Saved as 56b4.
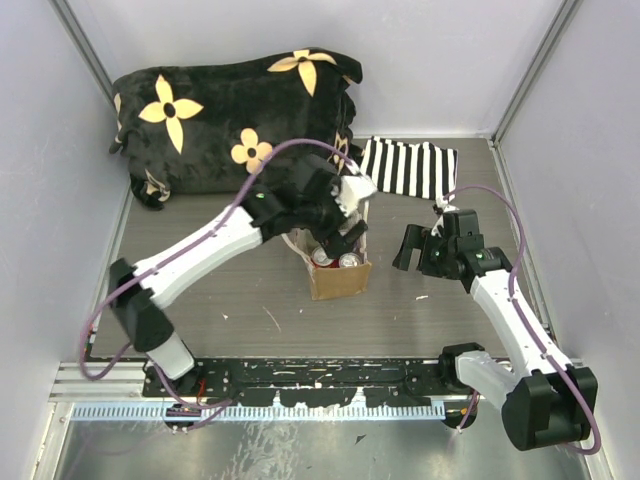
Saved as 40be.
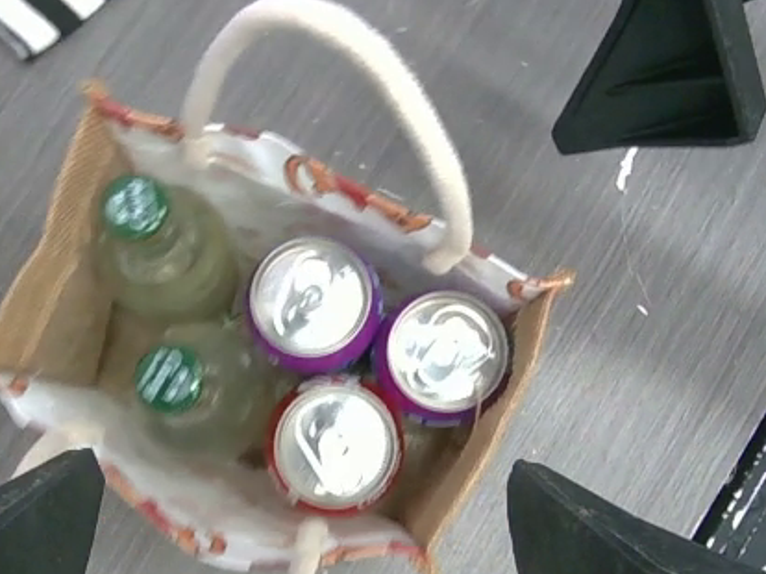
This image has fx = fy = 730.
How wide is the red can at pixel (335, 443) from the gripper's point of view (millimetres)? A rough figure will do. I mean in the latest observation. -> 59
